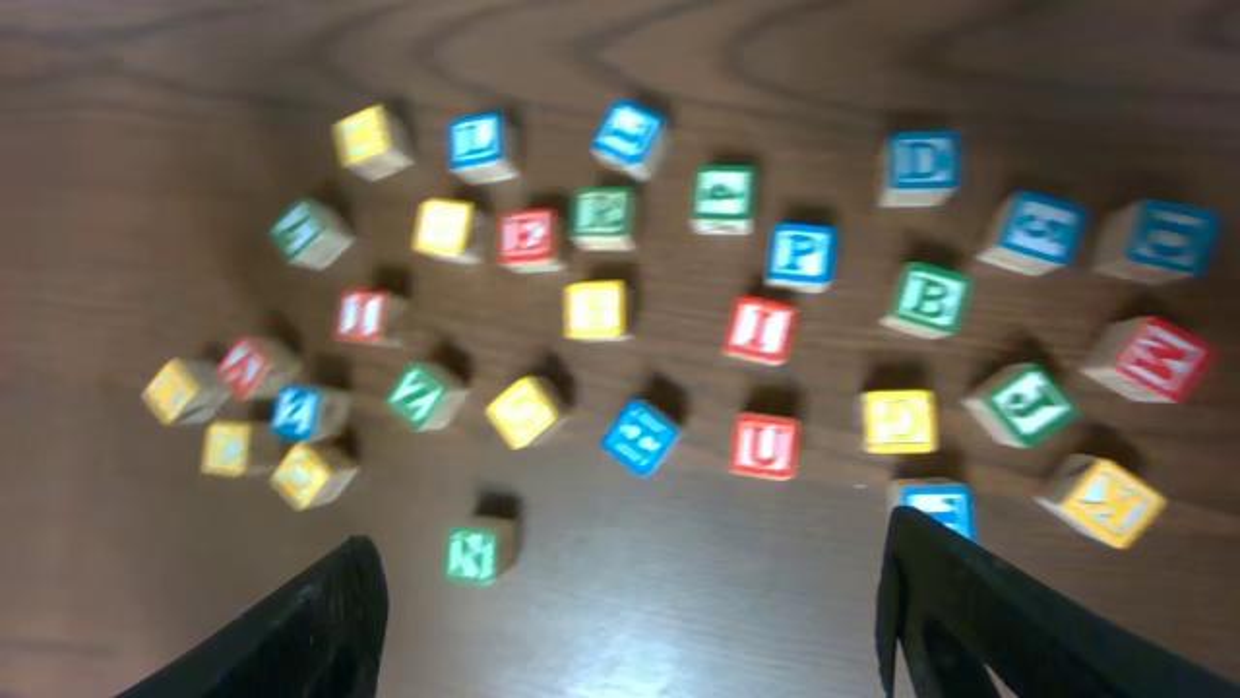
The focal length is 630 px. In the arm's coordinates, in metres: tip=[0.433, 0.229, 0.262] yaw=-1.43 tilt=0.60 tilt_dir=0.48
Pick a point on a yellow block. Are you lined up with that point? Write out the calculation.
Yellow block: pixel (901, 425)
Where the gripper would land if lowered vertically: (721, 470)
Error right in the picture ≈ 0.089 m
Error up in the picture ≈ 0.025 m
Picture right, in the arm's axes = (cos(yaw), sin(yaw)) = (cos(-1.43), sin(-1.43)) = (0.140, -0.990)
Picture up, in the arm's axes = (-sin(yaw), cos(yaw)) = (0.990, 0.140)
Move = error right * picture right + error up * picture up = 0.089 * (0.140, -0.990) + 0.025 * (0.990, 0.140) = (0.037, -0.085) m
Target = tip + move = (0.433, 0.229) + (0.037, -0.085) = (0.470, 0.144) m
Distance to move = sqrt(0.037^2 + (-0.085)^2) = 0.093 m
Lined up (within 0.02 m)? 0.093 >= 0.02, so no
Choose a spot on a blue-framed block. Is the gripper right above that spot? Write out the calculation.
Blue-framed block: pixel (644, 435)
Where the gripper would land if lowered vertically: (721, 470)
Error right in the picture ≈ -0.039 m
Error up in the picture ≈ 0.020 m
Picture right, in the arm's axes = (cos(yaw), sin(yaw)) = (cos(-1.43), sin(-1.43)) = (0.140, -0.990)
Picture up, in the arm's axes = (-sin(yaw), cos(yaw)) = (0.990, 0.140)
Move = error right * picture right + error up * picture up = -0.039 * (0.140, -0.990) + 0.020 * (0.990, 0.140) = (0.014, 0.041) m
Target = tip + move = (0.433, 0.229) + (0.014, 0.041) = (0.447, 0.270) m
Distance to move = sqrt(0.014^2 + 0.041^2) = 0.043 m
Lined up (within 0.02 m)? 0.043 >= 0.02, so no
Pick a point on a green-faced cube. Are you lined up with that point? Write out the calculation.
Green-faced cube: pixel (932, 291)
Where the gripper would land if lowered vertically: (721, 470)
Error right in the picture ≈ 0.107 m
Error up in the picture ≈ 0.090 m
Picture right, in the arm's axes = (cos(yaw), sin(yaw)) = (cos(-1.43), sin(-1.43)) = (0.140, -0.990)
Picture up, in the arm's axes = (-sin(yaw), cos(yaw)) = (0.990, 0.140)
Move = error right * picture right + error up * picture up = 0.107 * (0.140, -0.990) + 0.090 * (0.990, 0.140) = (0.104, -0.093) m
Target = tip + move = (0.433, 0.229) + (0.104, -0.093) = (0.537, 0.136) m
Distance to move = sqrt(0.104^2 + (-0.093)^2) = 0.140 m
Lined up (within 0.02 m)? 0.140 >= 0.02, so no
